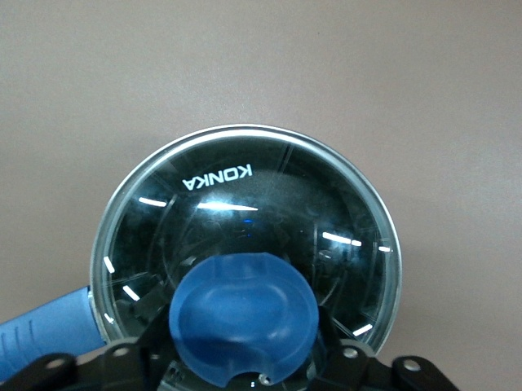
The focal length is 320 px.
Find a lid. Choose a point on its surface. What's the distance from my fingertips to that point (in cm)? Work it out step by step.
Where the fingertips would meet: at (243, 318), depth ~ 16.4 cm
Lid: at (236, 189), depth ~ 17.9 cm
Forward = object depth - fingertip depth = 17.9 - 16.4 = 1.5 cm
Right of the fingertips ~ -0.5 cm
Down from the fingertips ~ -6.8 cm
Distance = sqrt(forward**2 + right**2 + down**2) = sqrt(1.5**2 + (-0.5)**2 + (-6.8)**2) = 7.0 cm
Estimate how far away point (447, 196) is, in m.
0.26
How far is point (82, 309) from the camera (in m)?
0.19
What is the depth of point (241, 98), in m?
0.25
